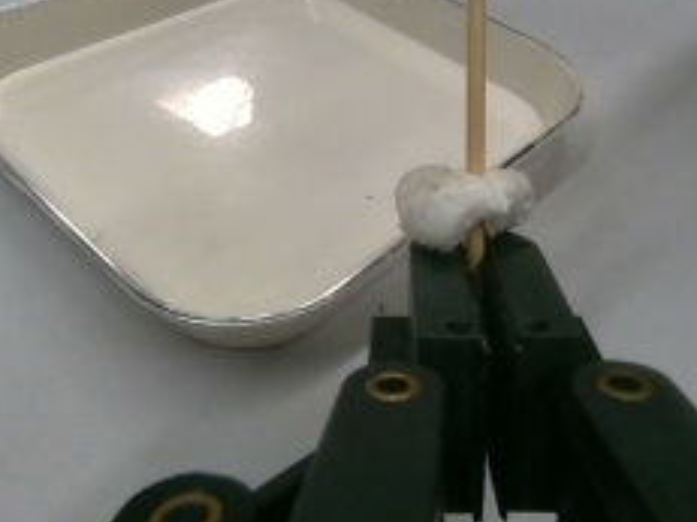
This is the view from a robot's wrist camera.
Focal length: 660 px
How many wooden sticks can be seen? One stick
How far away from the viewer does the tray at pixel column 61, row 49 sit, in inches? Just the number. 8.4
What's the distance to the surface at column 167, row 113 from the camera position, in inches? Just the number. 7.8
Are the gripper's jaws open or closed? Closed on a thin stick
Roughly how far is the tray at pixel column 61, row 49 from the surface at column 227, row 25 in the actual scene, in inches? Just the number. 2.2
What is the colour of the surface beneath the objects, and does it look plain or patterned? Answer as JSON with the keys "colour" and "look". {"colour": "light grey", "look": "plain"}
